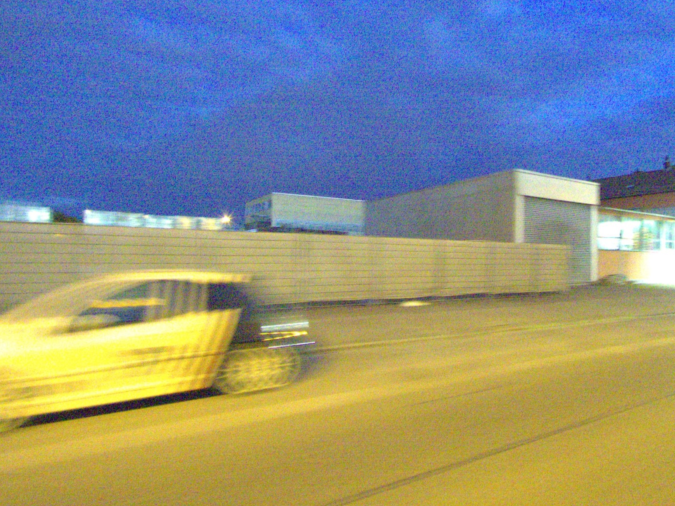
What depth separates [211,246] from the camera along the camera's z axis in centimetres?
1106

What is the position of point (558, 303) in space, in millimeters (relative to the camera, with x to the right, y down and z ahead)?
(7576, 1675, 14126)

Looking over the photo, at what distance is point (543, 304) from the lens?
1400 centimetres

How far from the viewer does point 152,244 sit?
10.5 meters

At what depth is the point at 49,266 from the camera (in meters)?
9.58

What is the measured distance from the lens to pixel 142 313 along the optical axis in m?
4.74

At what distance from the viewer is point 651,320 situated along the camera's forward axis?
1126 centimetres

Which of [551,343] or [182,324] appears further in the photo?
[551,343]

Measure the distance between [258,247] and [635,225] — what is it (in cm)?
2552

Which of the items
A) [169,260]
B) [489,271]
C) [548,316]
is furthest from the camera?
[489,271]

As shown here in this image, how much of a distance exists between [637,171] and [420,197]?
36.7 meters

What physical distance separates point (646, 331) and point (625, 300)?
763 centimetres

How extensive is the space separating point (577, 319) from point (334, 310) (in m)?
6.68

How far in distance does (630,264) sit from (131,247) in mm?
27397

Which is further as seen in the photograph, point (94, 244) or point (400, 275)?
point (400, 275)

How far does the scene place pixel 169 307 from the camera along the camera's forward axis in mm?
4720

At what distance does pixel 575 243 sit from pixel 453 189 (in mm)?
7241

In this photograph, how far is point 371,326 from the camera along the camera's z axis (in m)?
9.64

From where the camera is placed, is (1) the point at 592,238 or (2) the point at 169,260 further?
(1) the point at 592,238

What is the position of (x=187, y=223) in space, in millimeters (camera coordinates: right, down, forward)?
(-17357, -3264, 51848)

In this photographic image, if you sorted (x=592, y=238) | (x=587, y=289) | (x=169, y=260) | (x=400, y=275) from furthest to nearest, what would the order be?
1. (x=592, y=238)
2. (x=587, y=289)
3. (x=400, y=275)
4. (x=169, y=260)

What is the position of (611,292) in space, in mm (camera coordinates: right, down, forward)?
(12410, 1711, 18544)

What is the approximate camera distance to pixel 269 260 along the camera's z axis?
11.8 meters
